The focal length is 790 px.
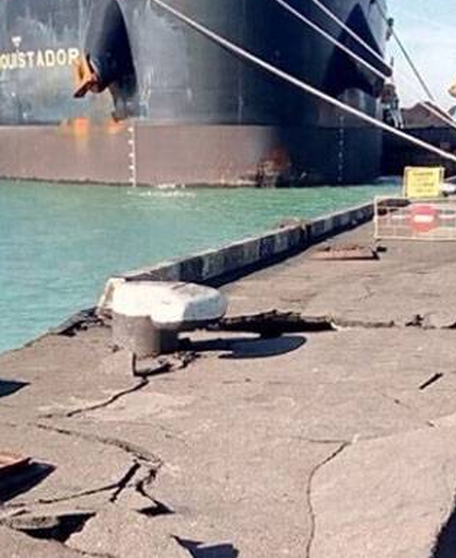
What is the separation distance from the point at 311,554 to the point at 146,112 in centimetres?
3351

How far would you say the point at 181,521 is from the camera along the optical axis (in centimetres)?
396

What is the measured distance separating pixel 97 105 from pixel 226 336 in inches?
1223

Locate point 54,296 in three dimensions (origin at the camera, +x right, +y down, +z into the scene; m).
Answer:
(-3.82, 0.38, 17.48)

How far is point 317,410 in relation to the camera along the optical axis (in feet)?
18.7

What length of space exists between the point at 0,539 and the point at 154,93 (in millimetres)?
33080

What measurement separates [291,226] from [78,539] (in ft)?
40.8

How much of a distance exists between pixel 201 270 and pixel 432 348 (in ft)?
15.7

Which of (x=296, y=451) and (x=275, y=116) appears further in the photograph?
(x=275, y=116)

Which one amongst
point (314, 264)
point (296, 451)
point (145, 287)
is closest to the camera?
point (296, 451)

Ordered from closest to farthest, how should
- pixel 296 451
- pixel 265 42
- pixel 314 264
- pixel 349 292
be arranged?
pixel 296 451 → pixel 349 292 → pixel 314 264 → pixel 265 42

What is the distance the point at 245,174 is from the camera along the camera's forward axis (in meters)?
35.8

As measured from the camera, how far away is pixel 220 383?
21.3 ft

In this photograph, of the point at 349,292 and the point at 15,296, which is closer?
the point at 349,292

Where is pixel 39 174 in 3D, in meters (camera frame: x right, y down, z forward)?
(-9.92, -5.51, 41.79)

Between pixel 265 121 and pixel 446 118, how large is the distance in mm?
15964

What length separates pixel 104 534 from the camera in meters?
3.76

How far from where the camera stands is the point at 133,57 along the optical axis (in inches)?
1395

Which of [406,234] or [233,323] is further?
[406,234]

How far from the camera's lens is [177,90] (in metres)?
34.6

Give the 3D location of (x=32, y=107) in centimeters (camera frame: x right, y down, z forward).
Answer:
(-1000, -876, 4050)

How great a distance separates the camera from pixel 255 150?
35421mm

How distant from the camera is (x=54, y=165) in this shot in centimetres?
4041
